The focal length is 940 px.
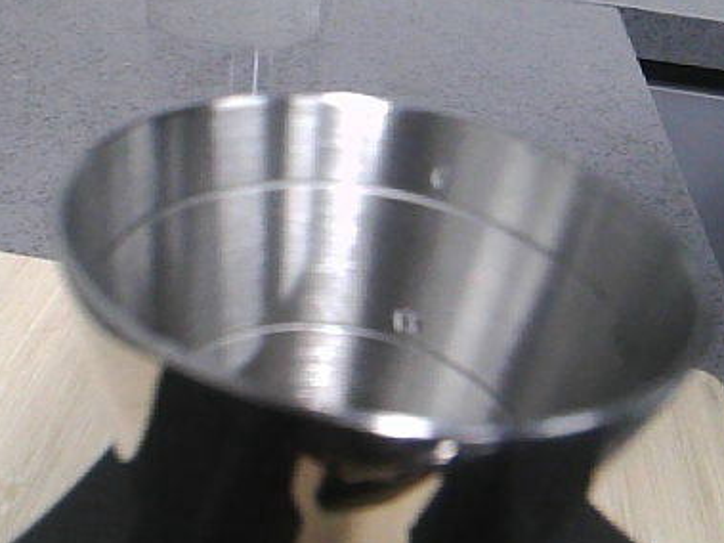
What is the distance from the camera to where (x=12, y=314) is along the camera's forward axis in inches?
12.05

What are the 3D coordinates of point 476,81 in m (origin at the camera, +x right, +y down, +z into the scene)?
(0.070, -0.115, 0.564)

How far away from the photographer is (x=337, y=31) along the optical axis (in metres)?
0.606

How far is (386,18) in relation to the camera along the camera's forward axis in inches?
25.11

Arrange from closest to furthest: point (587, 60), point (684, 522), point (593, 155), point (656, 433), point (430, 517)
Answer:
point (430, 517)
point (684, 522)
point (656, 433)
point (593, 155)
point (587, 60)

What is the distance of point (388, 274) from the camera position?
0.099 m

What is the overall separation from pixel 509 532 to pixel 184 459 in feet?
0.088

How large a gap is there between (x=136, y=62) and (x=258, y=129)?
0.467 m

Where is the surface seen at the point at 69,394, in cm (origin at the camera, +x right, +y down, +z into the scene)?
(-8.6, 3.6, 28.1)

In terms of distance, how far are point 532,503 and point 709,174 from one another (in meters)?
0.773

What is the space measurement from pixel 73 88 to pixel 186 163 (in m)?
0.435

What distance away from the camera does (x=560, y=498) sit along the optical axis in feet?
0.275

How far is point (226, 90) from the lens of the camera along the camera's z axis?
0.510 meters

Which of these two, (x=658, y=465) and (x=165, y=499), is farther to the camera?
(x=658, y=465)

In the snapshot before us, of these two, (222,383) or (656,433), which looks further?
(656,433)

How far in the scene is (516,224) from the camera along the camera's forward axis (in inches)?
3.59

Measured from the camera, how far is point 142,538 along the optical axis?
0.256 feet

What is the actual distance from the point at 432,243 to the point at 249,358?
22 mm

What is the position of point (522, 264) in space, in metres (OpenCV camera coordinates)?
(0.015, -0.001, 0.091)

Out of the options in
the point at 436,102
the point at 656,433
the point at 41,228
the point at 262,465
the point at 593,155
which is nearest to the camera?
the point at 262,465

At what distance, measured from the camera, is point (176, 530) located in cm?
7.9

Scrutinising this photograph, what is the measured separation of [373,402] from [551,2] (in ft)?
2.166
